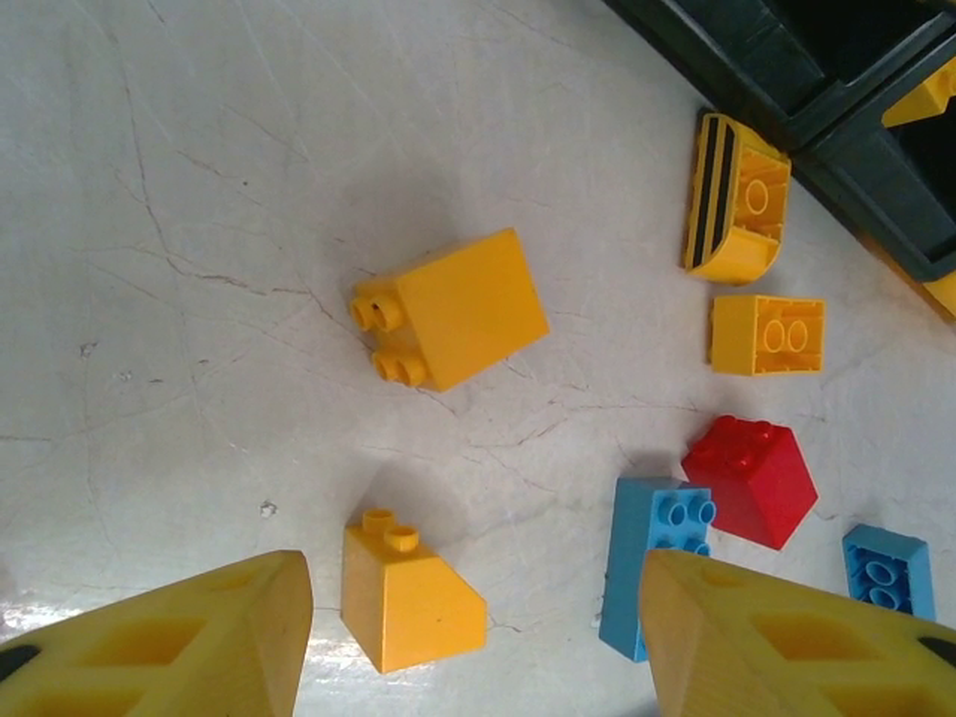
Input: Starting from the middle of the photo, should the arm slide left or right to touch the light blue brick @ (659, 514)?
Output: Right.
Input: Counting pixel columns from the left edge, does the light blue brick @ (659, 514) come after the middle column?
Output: Yes.
